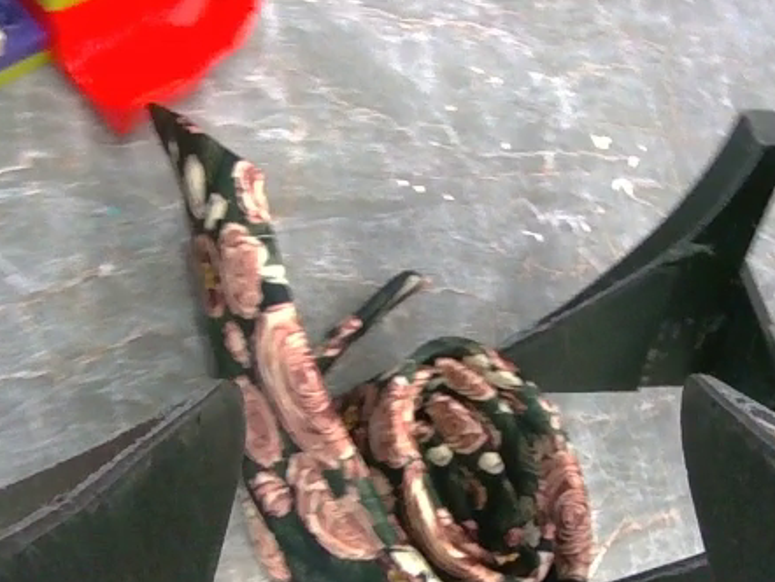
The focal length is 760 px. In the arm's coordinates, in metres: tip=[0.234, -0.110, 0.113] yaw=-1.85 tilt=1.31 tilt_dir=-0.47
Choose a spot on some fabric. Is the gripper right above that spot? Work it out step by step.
Fabric: pixel (418, 512)
Where the gripper would land: (360, 434)
Offset right in the image: about 0.018 m
Offset up in the image: about -0.018 m
Image right, in the arm's axes = (cos(yaw), sin(yaw)) = (cos(-1.85), sin(-1.85)) = (-0.276, -0.961)
Image up, in the arm's axes = (-sin(yaw), cos(yaw)) = (0.961, -0.276)
Move = offset right * image right + offset up * image up = 0.018 * (-0.276, -0.961) + (-0.018) * (0.961, -0.276) = (-0.022, -0.012) m
New position = tip + move = (0.234, -0.110) + (-0.022, -0.012) = (0.212, -0.122) m
Distance to move = sqrt((-0.022)^2 + (-0.012)^2) = 0.025 m
Lined up (within 0.02 m)? 0.025 >= 0.02, so no
